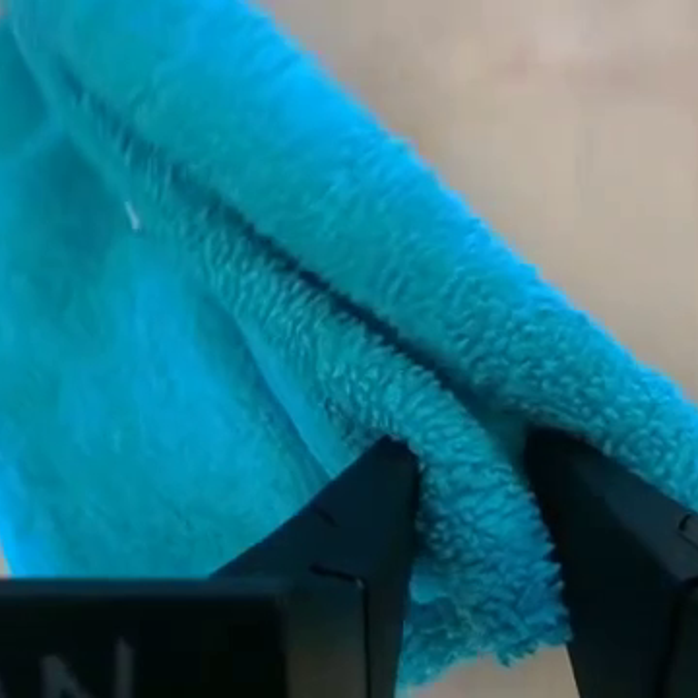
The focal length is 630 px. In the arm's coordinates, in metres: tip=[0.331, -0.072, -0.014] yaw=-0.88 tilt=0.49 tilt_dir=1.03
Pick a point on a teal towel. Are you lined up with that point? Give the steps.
Teal towel: at (466, 466)
Spot straight below the gripper: (482, 466)
Offset right in the picture ≈ -0.001 m
Offset up in the picture ≈ 0.001 m
Picture right, in the arm's axes = (cos(yaw), sin(yaw)) = (cos(-0.88), sin(-0.88)) = (0.637, -0.771)
Picture up, in the arm's axes = (-sin(yaw), cos(yaw)) = (0.771, 0.637)
Move = offset right * picture right + offset up * picture up = -0.001 * (0.637, -0.771) + 0.001 * (0.771, 0.637) = (0.000, 0.001) m
New position = tip + move = (0.331, -0.072) + (0.000, 0.001) = (0.331, -0.071) m
Distance to move = sqrt(0.000^2 + 0.001^2) = 0.001 m
Lined up (within 0.02 m)? 0.001 < 0.02, so yes
